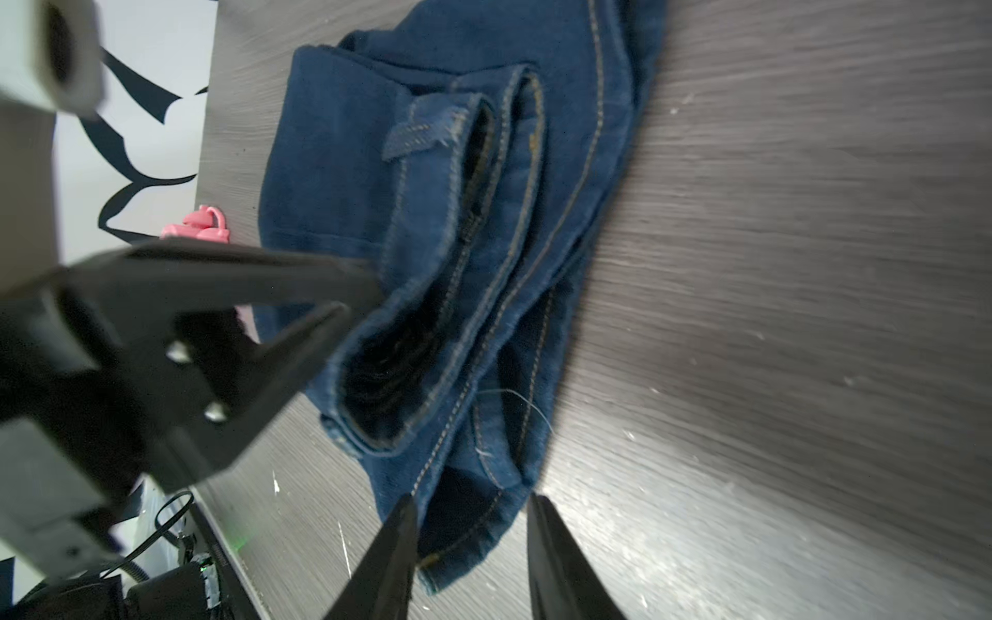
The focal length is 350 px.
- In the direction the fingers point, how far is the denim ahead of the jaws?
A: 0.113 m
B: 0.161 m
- A
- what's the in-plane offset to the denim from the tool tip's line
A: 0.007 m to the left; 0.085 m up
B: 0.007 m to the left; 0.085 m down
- A
